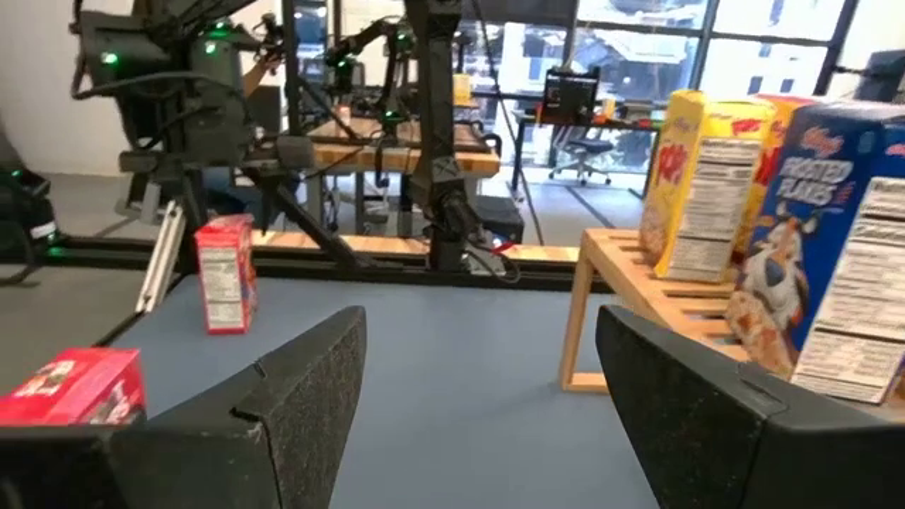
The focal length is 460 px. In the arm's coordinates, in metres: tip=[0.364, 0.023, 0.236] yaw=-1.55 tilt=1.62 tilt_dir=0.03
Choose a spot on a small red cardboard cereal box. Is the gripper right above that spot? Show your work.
Small red cardboard cereal box: at (224, 235)
Spot straight below the gripper: below the image
Gap right in the image ≈ -0.240 m
Gap up in the image ≈ 0.363 m
Image right, in the arm's axes = (cos(yaw), sin(yaw)) = (cos(-1.55), sin(-1.55)) = (0.021, -1.000)
Image up, in the arm's axes = (-sin(yaw), cos(yaw)) = (1.000, 0.021)
Move = gap right · image right + gap up · image up = -0.240 · (0.021, -1.000) + 0.363 · (1.000, 0.021) = (0.358, 0.248) m
New position = tip + move = (0.364, 0.023) + (0.358, 0.248) = (0.722, 0.271) m
Distance to move = √(0.358² + 0.248²) = 0.436 m
Lined up (within 0.02 m)? 0.436 ≥ 0.02, so no
